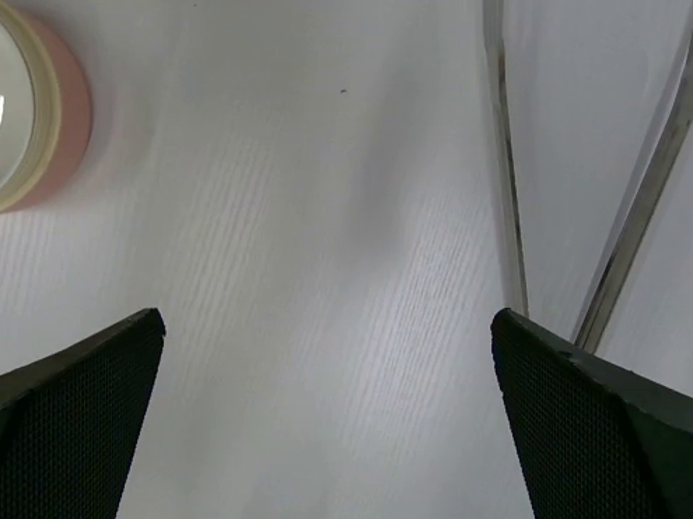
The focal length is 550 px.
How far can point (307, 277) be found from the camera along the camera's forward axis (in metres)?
0.317

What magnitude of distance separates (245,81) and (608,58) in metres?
0.198

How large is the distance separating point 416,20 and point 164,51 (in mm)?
140

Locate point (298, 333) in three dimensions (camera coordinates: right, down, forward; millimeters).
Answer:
(-28, 43, 323)

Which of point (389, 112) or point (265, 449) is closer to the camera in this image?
point (389, 112)

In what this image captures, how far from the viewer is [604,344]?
0.321 m

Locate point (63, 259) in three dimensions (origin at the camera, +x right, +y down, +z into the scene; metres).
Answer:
(-0.166, 0.000, 0.318)

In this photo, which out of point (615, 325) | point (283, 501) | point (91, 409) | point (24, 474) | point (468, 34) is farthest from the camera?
point (283, 501)

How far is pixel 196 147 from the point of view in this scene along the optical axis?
306mm

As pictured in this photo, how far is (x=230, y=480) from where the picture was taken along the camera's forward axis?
33.9 centimetres

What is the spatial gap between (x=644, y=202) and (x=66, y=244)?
33.2 cm

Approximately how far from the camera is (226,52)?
0.977ft

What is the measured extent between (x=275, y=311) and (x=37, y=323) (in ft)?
0.472

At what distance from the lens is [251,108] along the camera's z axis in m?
0.302

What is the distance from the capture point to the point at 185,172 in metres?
0.309

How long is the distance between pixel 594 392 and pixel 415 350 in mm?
232

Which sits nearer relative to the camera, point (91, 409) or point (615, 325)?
point (91, 409)

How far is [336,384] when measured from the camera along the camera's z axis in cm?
32.7

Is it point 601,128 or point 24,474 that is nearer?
point 24,474

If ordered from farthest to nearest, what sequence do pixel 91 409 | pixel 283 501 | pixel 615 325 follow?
pixel 283 501 → pixel 615 325 → pixel 91 409

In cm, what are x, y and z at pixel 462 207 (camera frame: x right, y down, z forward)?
(6.5, -2.9, 30.9)

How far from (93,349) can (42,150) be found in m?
0.197

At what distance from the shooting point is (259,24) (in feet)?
0.967
